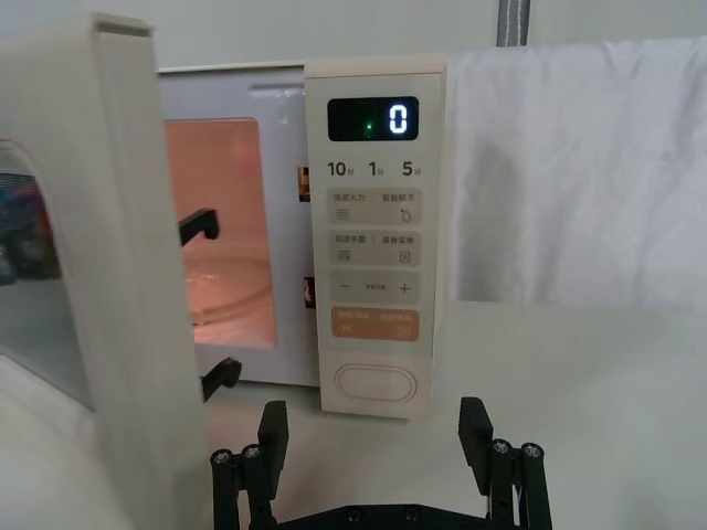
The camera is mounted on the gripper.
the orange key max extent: 5.8 cm
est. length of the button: 5.7 cm
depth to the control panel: 27.2 cm
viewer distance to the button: 30.7 cm
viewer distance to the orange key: 29.1 cm
